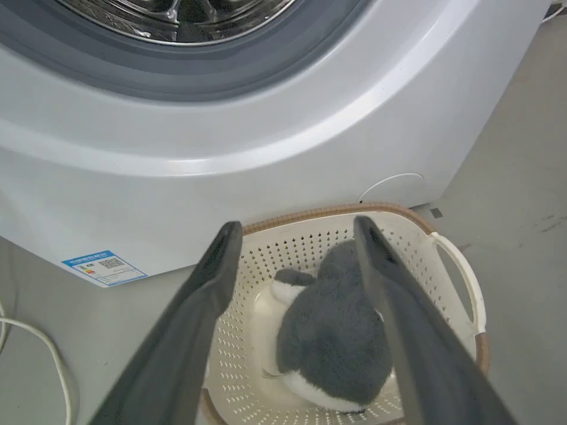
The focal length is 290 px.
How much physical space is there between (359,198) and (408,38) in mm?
227

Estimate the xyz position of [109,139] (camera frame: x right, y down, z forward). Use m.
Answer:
(-0.171, -0.072, 0.283)

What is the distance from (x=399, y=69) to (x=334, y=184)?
161 millimetres

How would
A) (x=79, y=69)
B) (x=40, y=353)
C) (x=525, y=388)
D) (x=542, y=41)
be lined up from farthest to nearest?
1. (x=542, y=41)
2. (x=40, y=353)
3. (x=525, y=388)
4. (x=79, y=69)

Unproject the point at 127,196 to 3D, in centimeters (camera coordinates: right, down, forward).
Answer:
(-17.5, -1.8, 32.6)

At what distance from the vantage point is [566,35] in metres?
0.75

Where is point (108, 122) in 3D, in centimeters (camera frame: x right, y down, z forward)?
(-16.4, -8.4, 26.9)

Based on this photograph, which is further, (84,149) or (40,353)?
(40,353)

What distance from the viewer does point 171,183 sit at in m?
0.32

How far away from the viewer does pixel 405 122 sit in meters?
0.32

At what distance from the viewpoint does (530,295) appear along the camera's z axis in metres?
0.43

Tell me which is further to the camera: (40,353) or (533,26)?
(40,353)

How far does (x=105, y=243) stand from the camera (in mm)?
389

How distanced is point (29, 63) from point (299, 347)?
14.10 inches

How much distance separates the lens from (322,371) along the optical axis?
0.31 metres

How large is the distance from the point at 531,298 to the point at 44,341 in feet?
2.63

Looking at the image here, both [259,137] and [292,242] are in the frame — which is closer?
[259,137]

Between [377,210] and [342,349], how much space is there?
177mm

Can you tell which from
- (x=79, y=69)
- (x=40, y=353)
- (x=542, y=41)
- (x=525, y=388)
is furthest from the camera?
(x=542, y=41)

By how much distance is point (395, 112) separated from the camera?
30.4 cm

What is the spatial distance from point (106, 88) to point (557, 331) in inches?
25.42

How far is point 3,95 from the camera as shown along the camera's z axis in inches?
9.01

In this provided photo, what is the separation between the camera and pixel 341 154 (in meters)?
0.34
